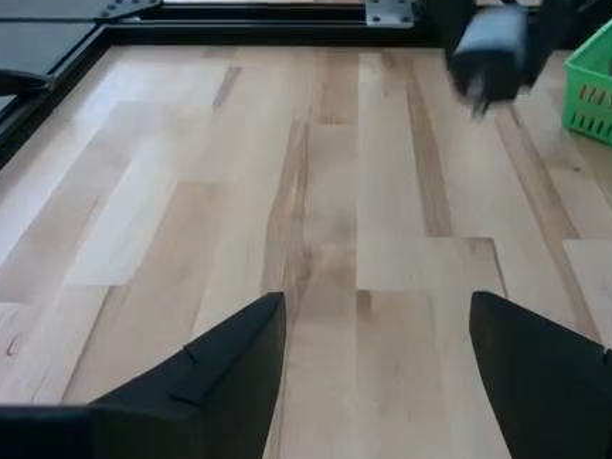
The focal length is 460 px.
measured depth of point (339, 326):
0.250 m.
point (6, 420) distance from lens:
0.036 m.
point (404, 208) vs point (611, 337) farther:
Point (404, 208).
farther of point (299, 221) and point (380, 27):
Point (380, 27).
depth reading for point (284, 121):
0.394 m.
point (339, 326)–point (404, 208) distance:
0.103 m.
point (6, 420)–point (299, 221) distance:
0.273 m.
